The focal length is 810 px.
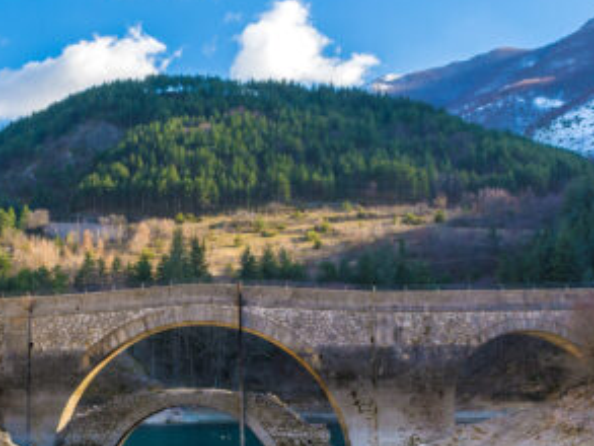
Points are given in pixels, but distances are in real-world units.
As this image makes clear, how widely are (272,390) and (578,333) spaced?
4339 cm

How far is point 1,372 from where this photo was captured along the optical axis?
36.9m

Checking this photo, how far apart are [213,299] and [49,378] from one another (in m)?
8.71

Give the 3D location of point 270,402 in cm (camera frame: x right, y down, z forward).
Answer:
(-124, 845, 3762)

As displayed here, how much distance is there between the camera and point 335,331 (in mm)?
36764

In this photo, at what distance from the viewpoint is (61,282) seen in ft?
242

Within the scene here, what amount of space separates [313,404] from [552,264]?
23.5 metres

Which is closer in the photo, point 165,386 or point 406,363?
point 406,363

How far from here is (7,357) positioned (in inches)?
1455

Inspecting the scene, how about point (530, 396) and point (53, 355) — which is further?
point (530, 396)

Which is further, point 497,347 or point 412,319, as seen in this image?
point 497,347

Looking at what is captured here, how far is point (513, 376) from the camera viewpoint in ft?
234

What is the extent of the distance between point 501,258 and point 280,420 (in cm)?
4888

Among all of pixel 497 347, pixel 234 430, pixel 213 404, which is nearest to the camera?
pixel 213 404

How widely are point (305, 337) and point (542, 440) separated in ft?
34.7

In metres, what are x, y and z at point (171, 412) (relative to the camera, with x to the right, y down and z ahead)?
(-10.92, 16.56, 68.76)

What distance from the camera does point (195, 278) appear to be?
6952 centimetres

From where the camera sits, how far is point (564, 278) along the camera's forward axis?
229 ft

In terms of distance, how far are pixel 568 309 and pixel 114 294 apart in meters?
20.8

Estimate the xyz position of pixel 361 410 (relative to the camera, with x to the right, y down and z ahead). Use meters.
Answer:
(2.88, 8.45, 36.46)

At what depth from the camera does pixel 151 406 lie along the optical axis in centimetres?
3613

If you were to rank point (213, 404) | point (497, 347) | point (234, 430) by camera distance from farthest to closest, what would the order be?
point (497, 347) → point (234, 430) → point (213, 404)

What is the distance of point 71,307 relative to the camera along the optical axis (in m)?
37.3
